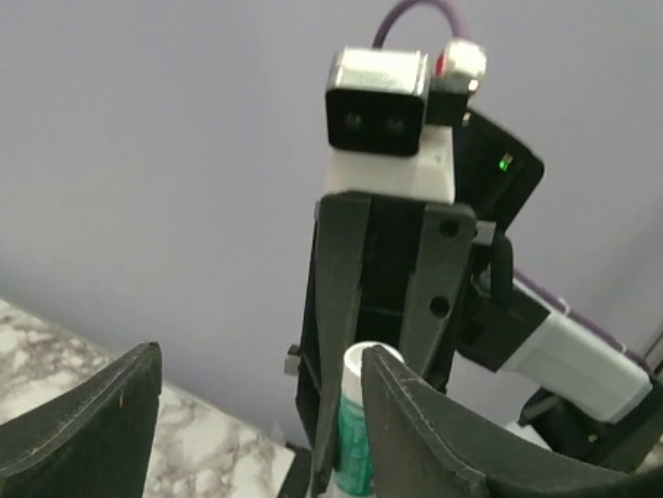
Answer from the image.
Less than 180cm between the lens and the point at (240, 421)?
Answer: Yes.
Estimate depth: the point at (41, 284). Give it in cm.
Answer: 87.2
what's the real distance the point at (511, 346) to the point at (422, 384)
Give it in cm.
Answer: 30.6
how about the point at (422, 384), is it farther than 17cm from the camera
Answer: No.
